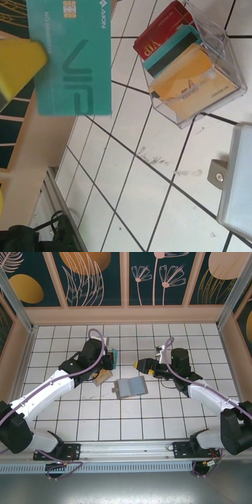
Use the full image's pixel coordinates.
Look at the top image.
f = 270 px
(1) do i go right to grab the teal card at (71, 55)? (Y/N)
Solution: N.
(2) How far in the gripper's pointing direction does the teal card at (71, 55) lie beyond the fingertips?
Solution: That'd be 0.105 metres.
